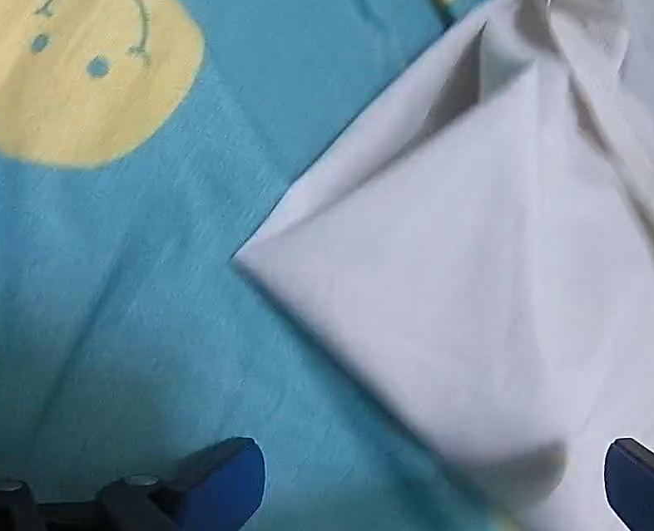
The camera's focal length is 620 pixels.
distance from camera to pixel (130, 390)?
5.6 inches
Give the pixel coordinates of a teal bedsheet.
(16, 259)
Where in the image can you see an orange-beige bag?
not in view
